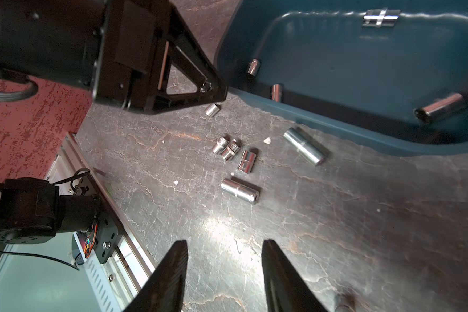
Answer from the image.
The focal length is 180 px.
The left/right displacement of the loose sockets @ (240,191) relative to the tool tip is 2.3 cm to the right.
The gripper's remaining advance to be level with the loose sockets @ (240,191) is 11.4 cm.
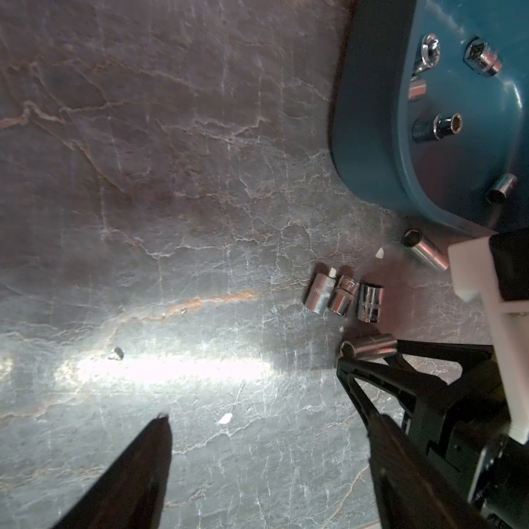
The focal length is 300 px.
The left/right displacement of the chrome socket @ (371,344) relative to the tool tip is 7.8 cm to the right.
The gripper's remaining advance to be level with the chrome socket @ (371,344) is 11.3 cm.
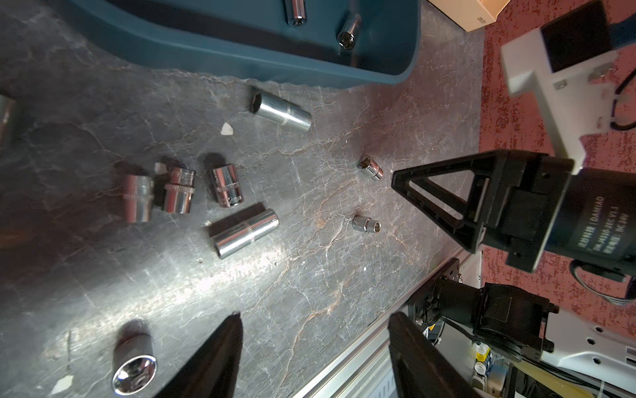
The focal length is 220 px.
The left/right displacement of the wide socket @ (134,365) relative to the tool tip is 9.8 cm to the left.
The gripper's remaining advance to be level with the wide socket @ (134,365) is 0.7 cm.
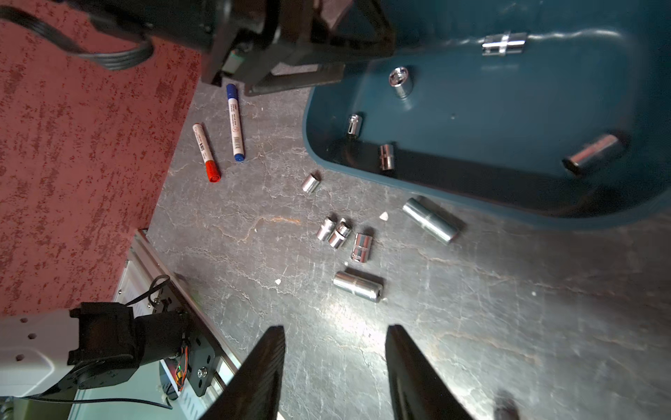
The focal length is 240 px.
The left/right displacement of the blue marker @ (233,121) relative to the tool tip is 16.5 cm to the left.
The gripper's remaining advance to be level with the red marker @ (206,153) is 35.6 cm.
